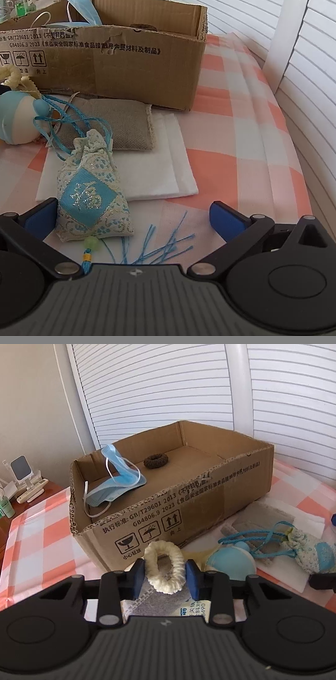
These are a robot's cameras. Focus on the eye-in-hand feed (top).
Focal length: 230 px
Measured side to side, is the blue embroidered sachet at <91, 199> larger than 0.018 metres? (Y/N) Y
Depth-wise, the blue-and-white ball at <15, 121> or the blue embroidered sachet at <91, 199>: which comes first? The blue embroidered sachet is the nearer one.
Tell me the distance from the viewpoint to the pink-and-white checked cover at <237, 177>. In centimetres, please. It's about 17.3 centimetres away.
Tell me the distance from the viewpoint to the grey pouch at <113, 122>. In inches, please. I'd estimate 7.6 inches.
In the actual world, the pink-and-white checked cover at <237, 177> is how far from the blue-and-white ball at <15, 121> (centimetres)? Estimated: 18.3 centimetres.
